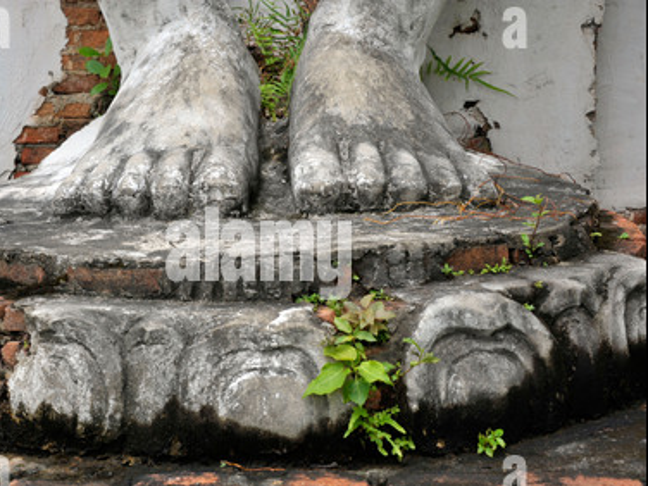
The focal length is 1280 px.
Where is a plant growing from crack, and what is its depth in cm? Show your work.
Pixel: (366, 373)
Edges: (352, 302), (385, 455)
Size in pixels = sqrt((385 - 352)^2 + (455 - 302)^2) = 157 px
Real size: about 26.4 cm
Depth = focal length * real size / size in pixels = 1280 * 26.4 / 157 = 215.2 cm
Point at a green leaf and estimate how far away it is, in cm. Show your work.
Pixel: (328, 380)
Edges: (304, 395), (348, 367)
Size in pixels = sqrt((348 - 304)^2 + (395 - 367)^2) = 52 px
Real size: about 8.7 cm
Depth = focal length * real size / size in pixels = 1280 * 8.7 / 52 = 214.2 cm
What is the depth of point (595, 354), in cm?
230.7
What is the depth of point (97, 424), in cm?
220.1
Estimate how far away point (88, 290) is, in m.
2.30
